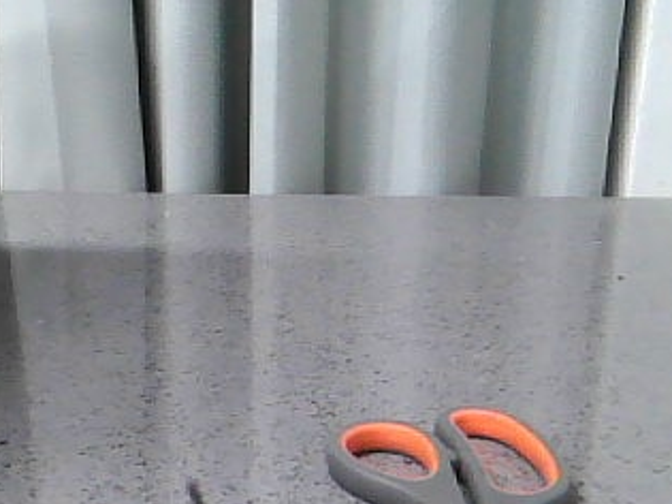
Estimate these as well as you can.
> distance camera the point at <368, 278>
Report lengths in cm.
58.0
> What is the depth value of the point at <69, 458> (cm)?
36.6
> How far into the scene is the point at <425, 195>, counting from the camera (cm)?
77.7
